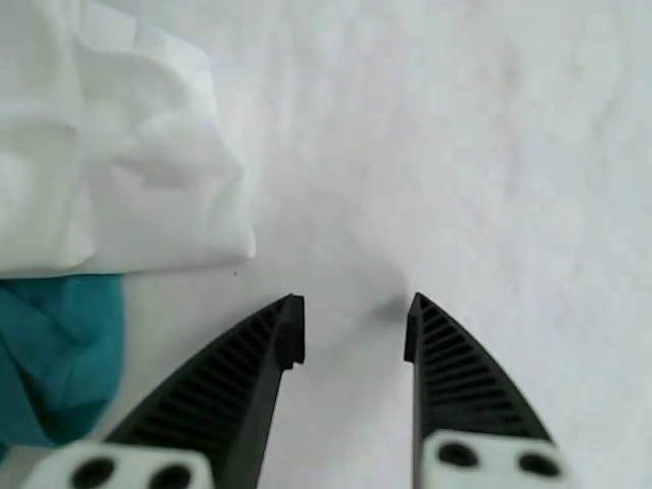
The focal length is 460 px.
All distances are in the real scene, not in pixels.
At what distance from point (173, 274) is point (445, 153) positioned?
83 mm

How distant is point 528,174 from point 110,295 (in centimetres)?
12.0

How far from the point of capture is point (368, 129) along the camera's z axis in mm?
123

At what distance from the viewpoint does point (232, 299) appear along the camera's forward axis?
0.429 ft

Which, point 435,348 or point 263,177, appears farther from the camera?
point 263,177

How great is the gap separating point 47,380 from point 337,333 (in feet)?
0.274

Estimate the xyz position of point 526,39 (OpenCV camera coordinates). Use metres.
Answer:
(0.051, -0.052, 0.117)

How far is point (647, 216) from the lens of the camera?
4.70 inches

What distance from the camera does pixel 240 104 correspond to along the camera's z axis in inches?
4.93

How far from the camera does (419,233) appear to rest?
125mm

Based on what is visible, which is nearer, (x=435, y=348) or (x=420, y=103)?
(x=435, y=348)

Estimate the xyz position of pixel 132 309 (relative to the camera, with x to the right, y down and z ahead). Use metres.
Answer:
(-0.056, 0.019, 0.134)

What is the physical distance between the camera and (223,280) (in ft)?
0.428

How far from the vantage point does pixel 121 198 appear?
12.7 cm

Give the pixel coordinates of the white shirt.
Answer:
(102, 153)

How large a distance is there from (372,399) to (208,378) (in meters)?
0.053

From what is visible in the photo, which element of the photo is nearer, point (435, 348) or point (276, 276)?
point (435, 348)

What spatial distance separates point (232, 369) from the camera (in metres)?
0.098
